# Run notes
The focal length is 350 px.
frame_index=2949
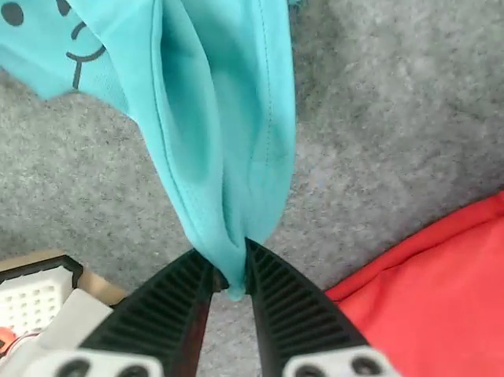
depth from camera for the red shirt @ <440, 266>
22.2 cm
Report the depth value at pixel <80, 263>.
24.6 cm
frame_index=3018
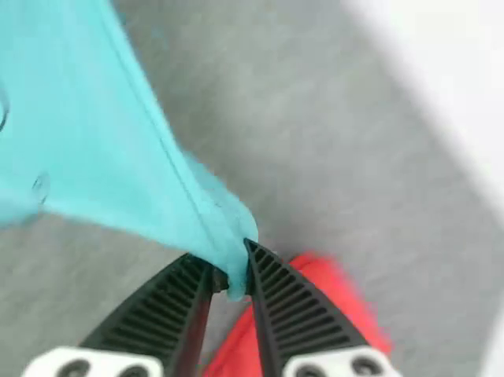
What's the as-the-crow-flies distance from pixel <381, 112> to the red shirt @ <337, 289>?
21.3 cm
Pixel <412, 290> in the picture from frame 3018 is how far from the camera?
42.3 cm
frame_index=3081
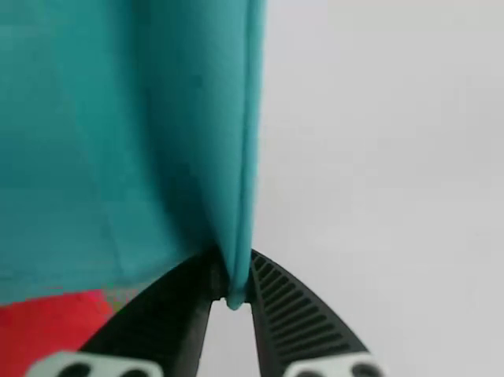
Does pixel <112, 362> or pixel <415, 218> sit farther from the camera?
pixel <415, 218>
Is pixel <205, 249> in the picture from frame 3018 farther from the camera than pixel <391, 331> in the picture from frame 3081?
no
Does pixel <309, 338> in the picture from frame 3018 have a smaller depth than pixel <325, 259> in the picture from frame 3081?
yes
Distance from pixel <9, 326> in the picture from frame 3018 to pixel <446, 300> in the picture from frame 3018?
46.1 cm
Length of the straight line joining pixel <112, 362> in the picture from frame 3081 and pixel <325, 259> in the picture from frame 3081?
46.8 cm
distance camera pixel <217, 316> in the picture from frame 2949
26.8 cm
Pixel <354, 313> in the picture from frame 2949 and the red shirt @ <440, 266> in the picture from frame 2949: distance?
6.4 cm
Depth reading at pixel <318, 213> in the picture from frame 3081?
50.6 cm
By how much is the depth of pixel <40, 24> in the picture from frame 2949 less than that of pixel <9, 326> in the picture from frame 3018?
6.2 cm
